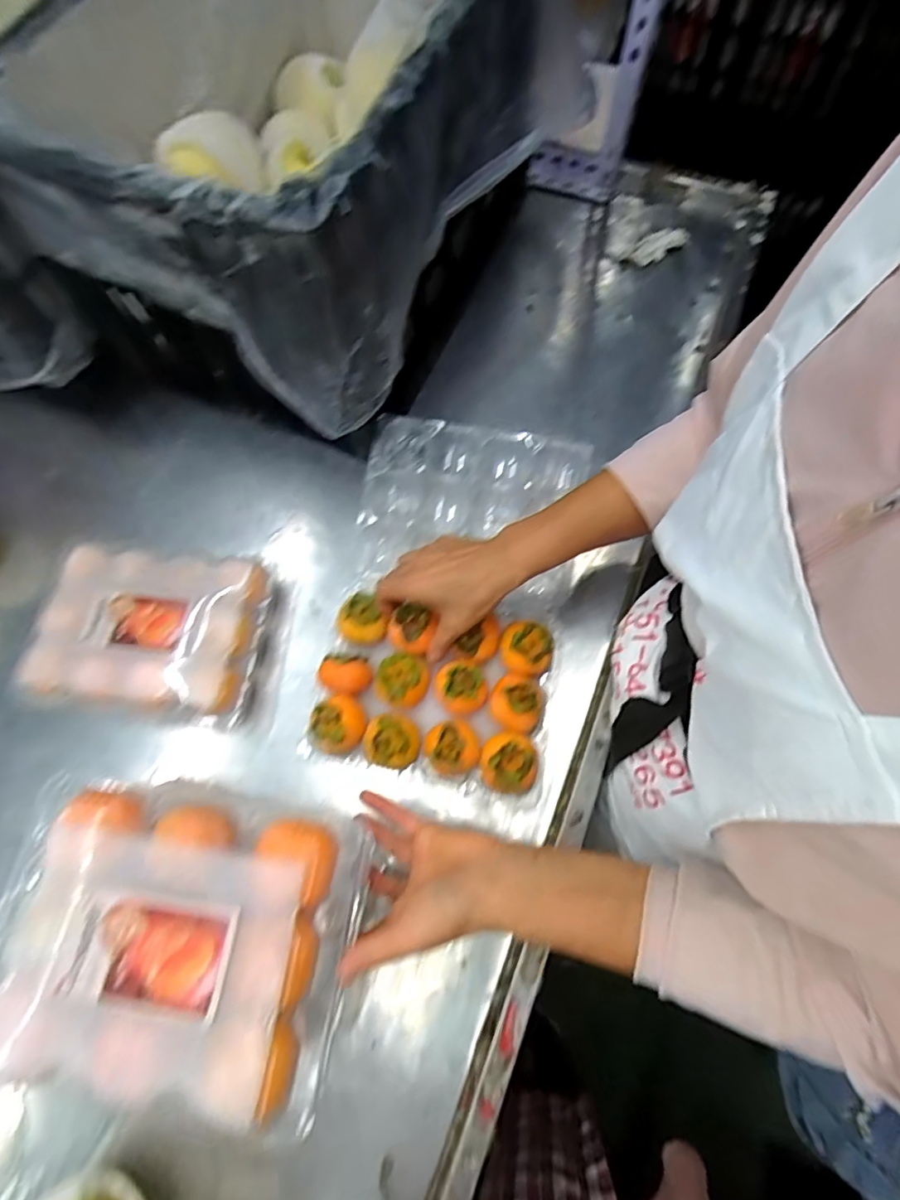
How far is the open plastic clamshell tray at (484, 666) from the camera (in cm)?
52.3
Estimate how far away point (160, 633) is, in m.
0.50
